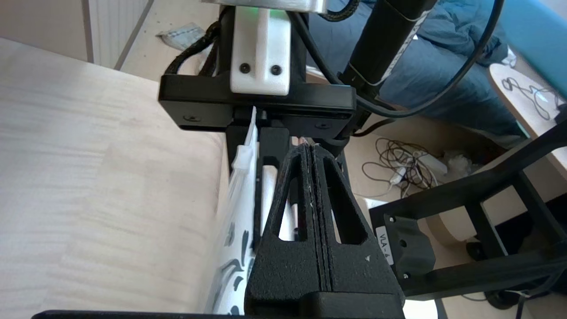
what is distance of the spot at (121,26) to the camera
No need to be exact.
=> Looks like 124 cm.
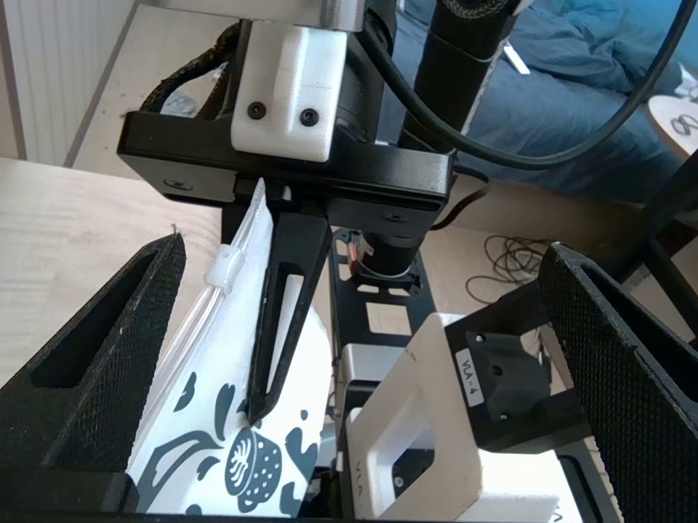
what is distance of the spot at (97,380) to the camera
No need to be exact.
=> Looks like 8 cm.
